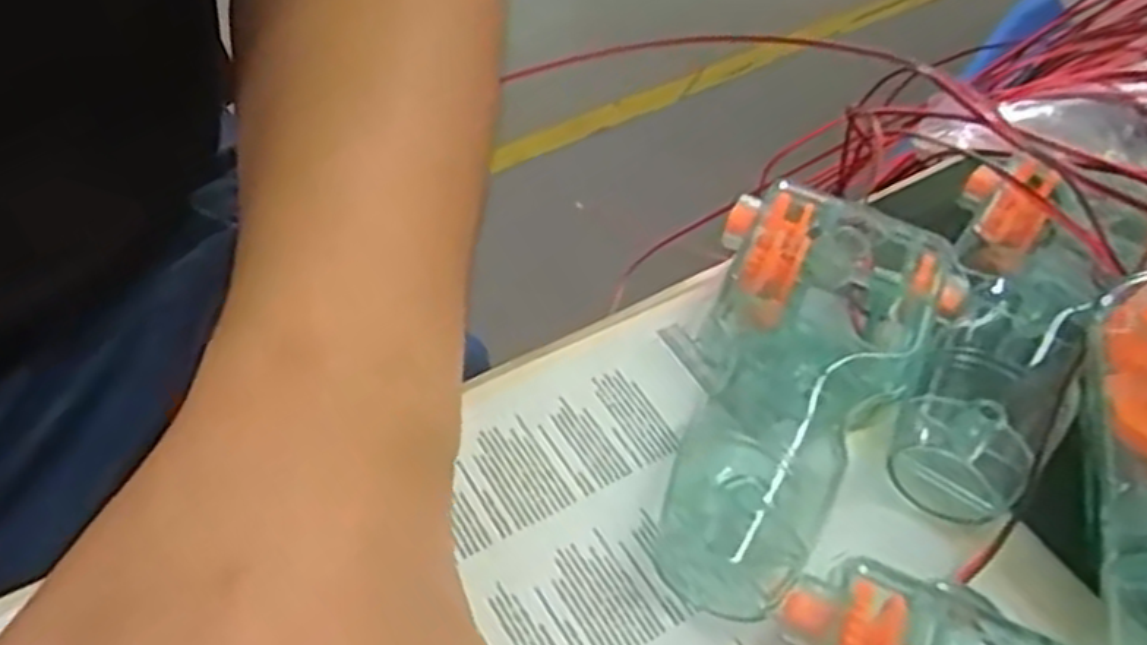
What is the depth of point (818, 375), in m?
0.223
